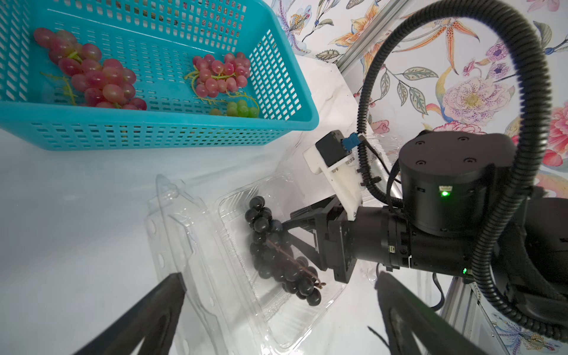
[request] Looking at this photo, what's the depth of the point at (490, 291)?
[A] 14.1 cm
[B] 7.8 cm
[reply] A
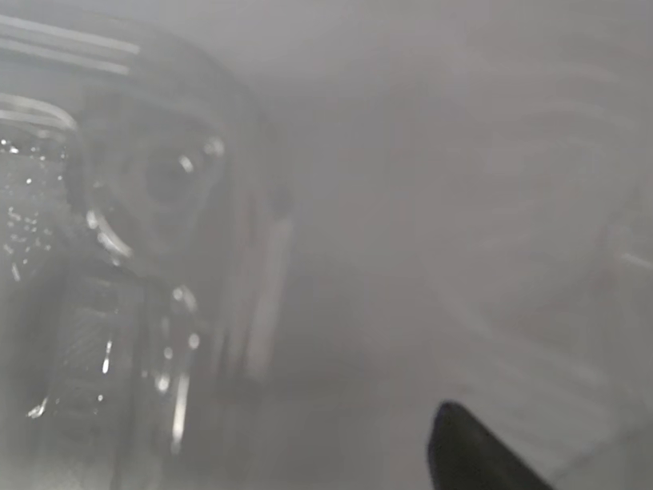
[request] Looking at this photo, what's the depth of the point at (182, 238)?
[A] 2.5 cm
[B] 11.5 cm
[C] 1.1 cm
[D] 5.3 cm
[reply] B
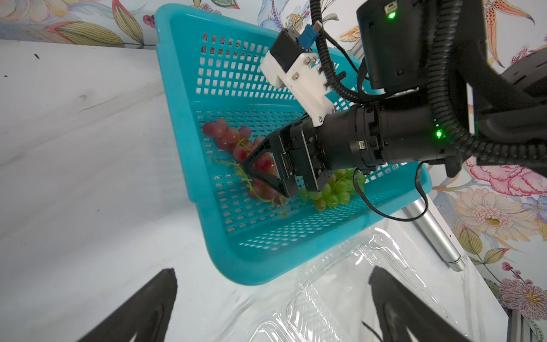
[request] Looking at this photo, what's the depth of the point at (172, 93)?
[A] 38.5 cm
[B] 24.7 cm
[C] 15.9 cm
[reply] C
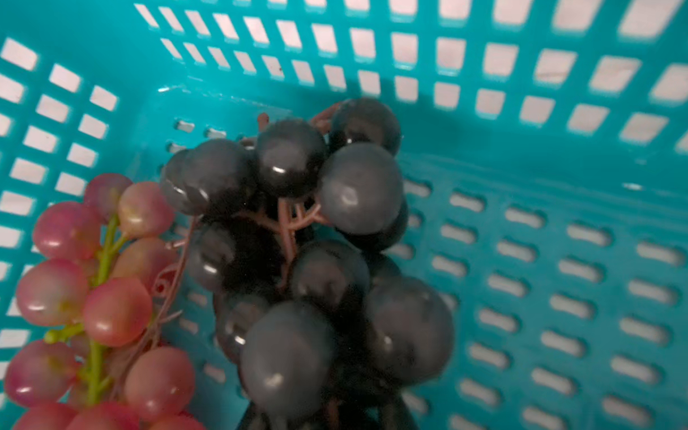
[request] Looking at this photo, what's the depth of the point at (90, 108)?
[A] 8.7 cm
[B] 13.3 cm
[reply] B
